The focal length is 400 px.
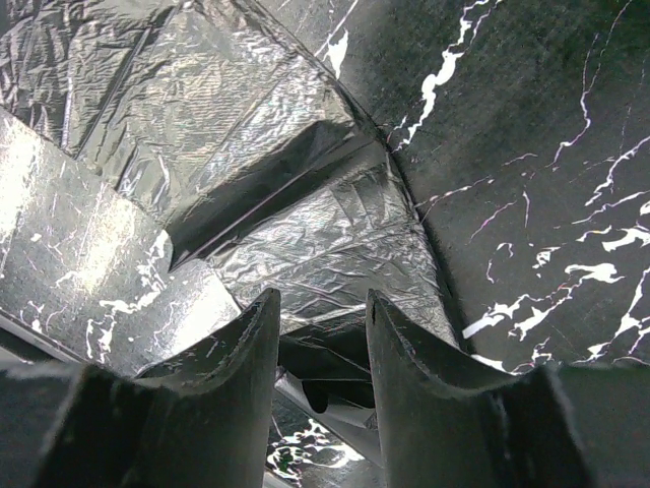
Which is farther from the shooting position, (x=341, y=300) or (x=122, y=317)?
(x=122, y=317)

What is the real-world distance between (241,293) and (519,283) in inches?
5.74

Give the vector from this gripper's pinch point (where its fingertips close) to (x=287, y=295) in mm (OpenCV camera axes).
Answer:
(-21, 6, 69)

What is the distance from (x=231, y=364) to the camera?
0.08 meters

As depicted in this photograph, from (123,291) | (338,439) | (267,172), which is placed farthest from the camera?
(338,439)

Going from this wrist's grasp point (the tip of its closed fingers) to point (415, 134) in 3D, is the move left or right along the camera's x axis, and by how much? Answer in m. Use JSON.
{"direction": "right", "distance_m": 0.037}

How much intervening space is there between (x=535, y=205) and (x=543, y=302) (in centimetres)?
5.3

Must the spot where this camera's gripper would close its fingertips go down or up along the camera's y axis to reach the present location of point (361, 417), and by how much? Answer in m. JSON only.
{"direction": "down", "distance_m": 0.084}

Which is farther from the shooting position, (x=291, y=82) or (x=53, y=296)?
(x=53, y=296)

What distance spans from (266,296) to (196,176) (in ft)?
0.29

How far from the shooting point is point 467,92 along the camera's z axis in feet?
0.49

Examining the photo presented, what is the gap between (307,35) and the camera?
0.494 feet

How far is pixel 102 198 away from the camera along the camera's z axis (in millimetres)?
211

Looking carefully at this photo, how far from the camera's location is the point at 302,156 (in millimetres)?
176

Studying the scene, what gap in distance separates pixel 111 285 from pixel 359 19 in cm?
20.8

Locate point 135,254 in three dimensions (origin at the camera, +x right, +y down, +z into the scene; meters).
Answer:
(-0.112, 0.004, 0.228)

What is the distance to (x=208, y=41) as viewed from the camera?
0.525 ft

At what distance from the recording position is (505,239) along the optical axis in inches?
7.05

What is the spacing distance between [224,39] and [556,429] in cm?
17.1

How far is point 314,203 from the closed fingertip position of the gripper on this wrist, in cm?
5.6

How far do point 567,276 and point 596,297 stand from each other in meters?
0.02

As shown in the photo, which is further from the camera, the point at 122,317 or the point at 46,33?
the point at 122,317

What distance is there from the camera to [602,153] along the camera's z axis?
0.15 meters

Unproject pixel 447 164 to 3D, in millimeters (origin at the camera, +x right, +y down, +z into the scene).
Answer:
(50, -35, 166)

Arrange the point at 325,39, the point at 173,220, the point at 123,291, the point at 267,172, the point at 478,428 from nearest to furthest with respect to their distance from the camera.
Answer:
the point at 478,428
the point at 325,39
the point at 267,172
the point at 173,220
the point at 123,291

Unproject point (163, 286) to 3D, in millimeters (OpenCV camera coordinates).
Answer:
(-99, 23, 237)

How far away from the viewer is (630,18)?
5.10 inches
